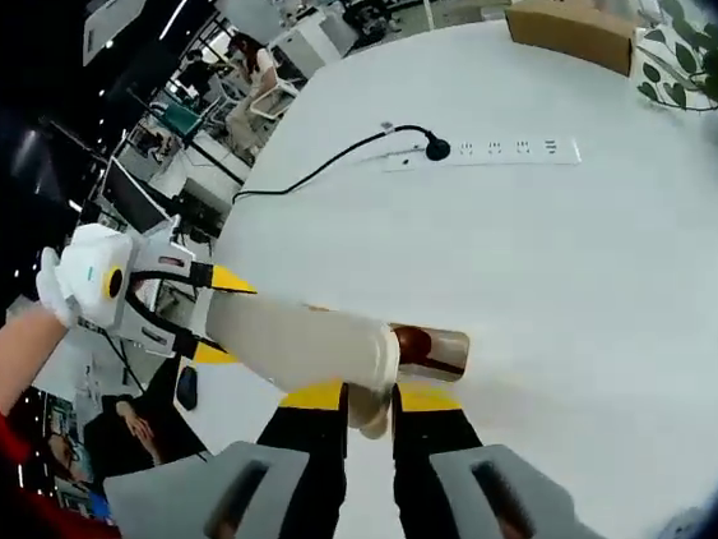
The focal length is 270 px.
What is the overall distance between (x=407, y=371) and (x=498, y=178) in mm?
260

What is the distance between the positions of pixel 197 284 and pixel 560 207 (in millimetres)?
394

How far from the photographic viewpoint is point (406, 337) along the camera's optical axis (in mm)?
268

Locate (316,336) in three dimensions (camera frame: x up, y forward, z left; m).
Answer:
(-0.036, 0.142, 0.023)

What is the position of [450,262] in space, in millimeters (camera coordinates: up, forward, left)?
(8, 297, -105)

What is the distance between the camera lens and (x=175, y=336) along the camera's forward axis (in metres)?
0.197

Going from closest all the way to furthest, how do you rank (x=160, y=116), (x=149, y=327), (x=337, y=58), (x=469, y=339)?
(x=149, y=327) → (x=469, y=339) → (x=160, y=116) → (x=337, y=58)

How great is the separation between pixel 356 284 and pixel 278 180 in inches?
14.12

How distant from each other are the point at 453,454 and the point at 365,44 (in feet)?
13.854

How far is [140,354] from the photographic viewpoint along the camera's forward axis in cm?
274.7

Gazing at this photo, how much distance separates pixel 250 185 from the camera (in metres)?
0.647

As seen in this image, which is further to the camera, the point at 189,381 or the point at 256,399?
the point at 189,381

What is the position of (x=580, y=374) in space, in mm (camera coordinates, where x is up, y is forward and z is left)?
(-103, 178, -212)

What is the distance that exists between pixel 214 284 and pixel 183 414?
50.2cm

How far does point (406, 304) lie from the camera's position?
0.307 m

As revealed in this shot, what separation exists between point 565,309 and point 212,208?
101.47 inches

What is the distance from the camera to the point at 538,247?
0.247 meters

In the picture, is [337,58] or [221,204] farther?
[337,58]

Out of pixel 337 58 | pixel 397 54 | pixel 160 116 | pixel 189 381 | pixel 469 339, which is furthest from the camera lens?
pixel 337 58

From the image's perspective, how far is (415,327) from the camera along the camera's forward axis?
26.8 cm

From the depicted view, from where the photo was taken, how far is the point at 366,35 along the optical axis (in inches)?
112.48

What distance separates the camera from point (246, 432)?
0.356 m

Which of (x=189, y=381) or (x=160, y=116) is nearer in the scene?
(x=189, y=381)
